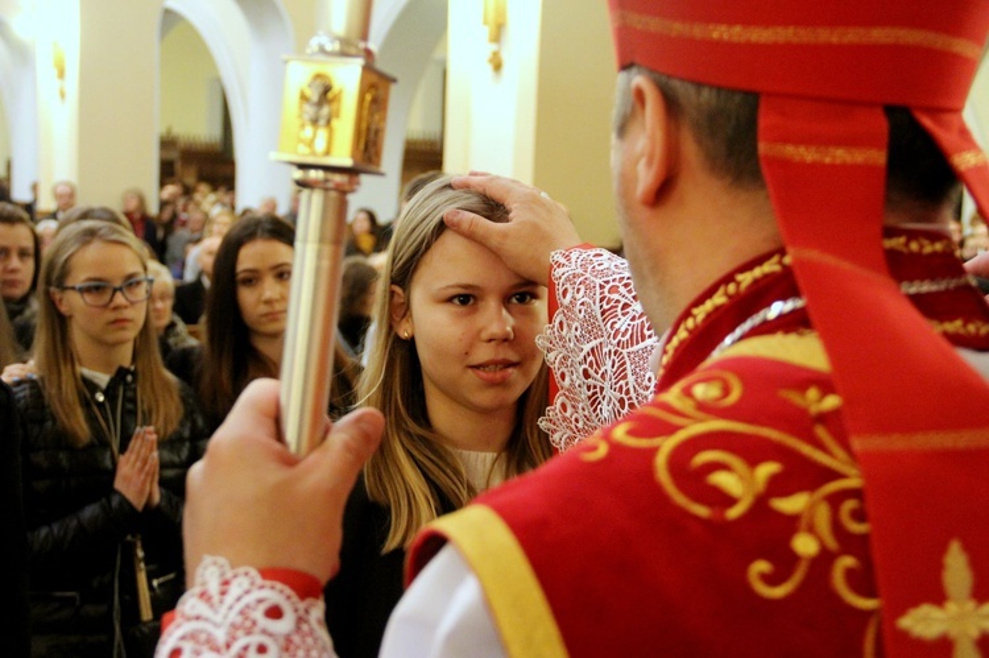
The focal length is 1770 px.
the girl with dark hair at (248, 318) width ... 0.36 m
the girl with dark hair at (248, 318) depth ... 2.92 m
